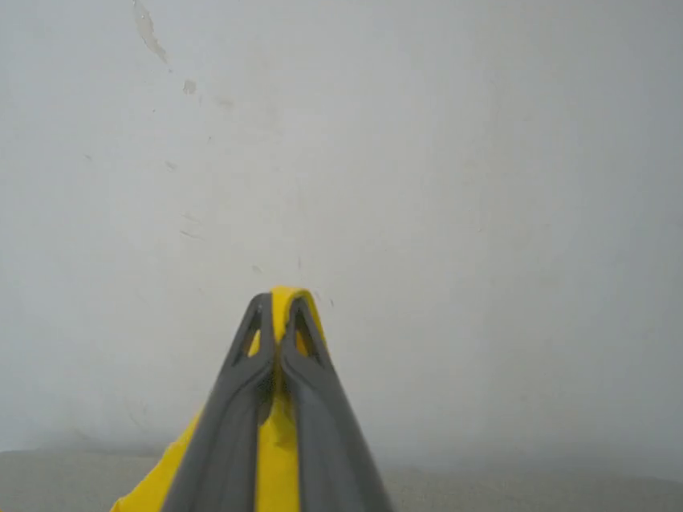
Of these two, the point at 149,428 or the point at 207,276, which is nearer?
the point at 207,276

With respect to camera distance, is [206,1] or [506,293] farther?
[506,293]

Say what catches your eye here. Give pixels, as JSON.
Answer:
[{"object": "garment", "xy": [277, 448]}]

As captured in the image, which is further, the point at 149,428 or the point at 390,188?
the point at 149,428

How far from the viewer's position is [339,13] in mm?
415

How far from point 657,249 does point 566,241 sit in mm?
92

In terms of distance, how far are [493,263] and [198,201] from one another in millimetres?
380

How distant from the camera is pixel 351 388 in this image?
1.955 ft

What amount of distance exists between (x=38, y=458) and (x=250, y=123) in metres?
0.596

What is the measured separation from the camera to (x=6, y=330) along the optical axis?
0.631m

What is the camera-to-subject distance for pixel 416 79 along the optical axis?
0.434m

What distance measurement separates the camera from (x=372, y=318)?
551 mm

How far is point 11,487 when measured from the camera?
490 mm

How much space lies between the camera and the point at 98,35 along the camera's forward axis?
1.444 feet

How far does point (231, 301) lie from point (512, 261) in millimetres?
372

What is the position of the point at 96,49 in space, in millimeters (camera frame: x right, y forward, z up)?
(-303, 445, 259)

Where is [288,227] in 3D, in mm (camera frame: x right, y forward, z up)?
(-70, 514, 37)

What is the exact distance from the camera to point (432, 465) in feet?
2.036
